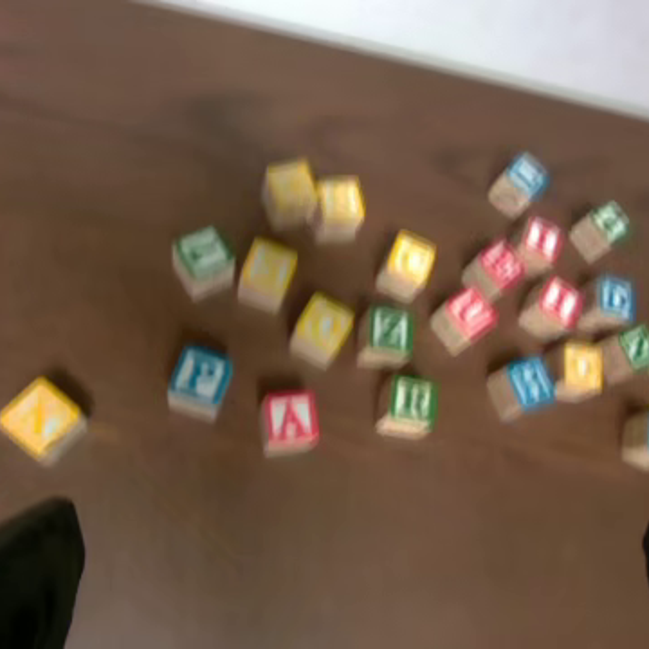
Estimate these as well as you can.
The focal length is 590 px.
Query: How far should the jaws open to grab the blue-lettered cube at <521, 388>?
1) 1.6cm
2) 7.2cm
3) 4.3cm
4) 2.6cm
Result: 3) 4.3cm
